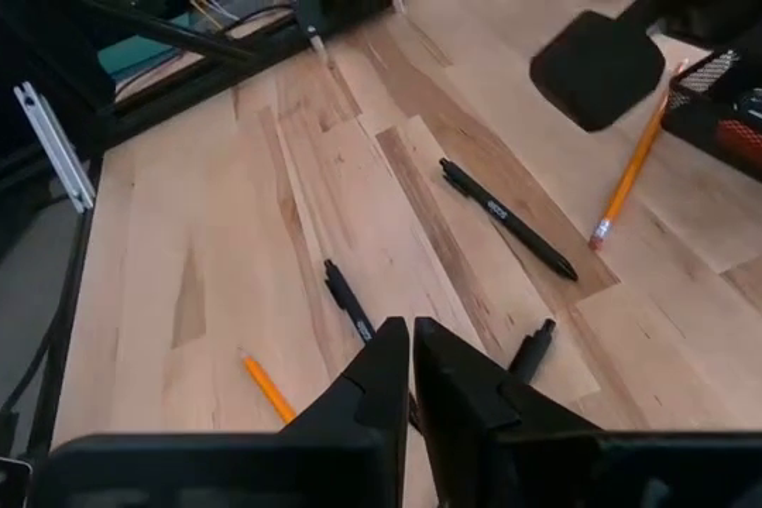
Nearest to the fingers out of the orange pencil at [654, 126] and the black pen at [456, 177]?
the black pen
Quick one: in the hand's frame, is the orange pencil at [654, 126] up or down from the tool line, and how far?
1.2 inches up
